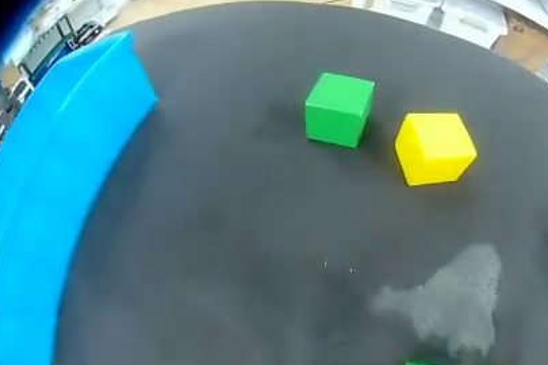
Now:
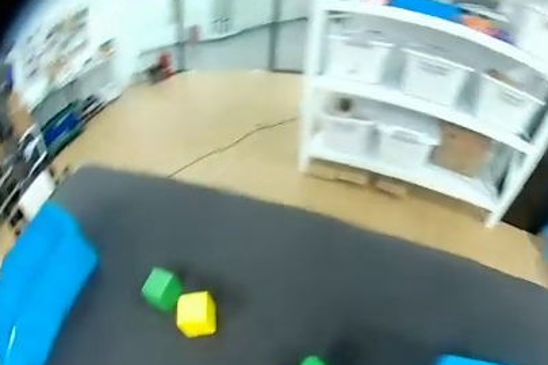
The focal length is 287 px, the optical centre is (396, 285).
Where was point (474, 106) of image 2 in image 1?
[546, 6]
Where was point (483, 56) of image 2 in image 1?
out of view
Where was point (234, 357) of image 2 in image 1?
[496, 213]
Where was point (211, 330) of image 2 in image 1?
[459, 168]
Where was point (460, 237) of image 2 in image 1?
hidden
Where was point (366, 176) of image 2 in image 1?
hidden
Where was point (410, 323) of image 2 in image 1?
out of view
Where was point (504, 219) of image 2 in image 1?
out of view
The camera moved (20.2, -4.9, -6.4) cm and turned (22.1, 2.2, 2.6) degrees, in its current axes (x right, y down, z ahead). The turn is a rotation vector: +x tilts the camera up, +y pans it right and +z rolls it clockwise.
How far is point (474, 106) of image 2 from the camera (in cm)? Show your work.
In image 1: (546, 6)
Lens distortion: too large to triangulate
Depth ≈ 108.9 cm
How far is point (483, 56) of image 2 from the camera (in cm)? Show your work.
In image 1: out of view, so can't triangulate
Depth ≈ 112.6 cm
